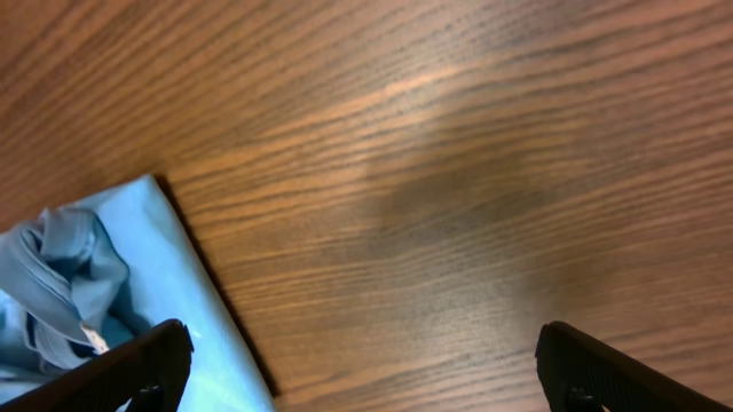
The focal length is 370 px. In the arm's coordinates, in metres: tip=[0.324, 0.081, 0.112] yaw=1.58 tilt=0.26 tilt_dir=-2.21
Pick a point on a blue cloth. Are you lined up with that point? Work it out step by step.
Blue cloth: pixel (126, 269)
Going straight down, the gripper lands at: (408, 210)
Error right in the image ≈ -0.178 m
Error up in the image ≈ -0.047 m
Image right, in the arm's axes = (cos(yaw), sin(yaw)) = (cos(1.58), sin(1.58)) = (-0.009, 1.000)
Image up, in the arm's axes = (-sin(yaw), cos(yaw)) = (-1.000, -0.009)
Move = error right · image right + error up · image up = -0.178 · (-0.009, 1.000) + (-0.047) · (-1.000, -0.009) = (0.049, -0.178) m
New position = tip + move = (0.324, 0.081) + (0.049, -0.178) = (0.373, -0.097) m
Length of the move = √(0.049² + (-0.178)²) = 0.185 m
Lined up (within 0.02 m)? 0.185 ≥ 0.02, so no
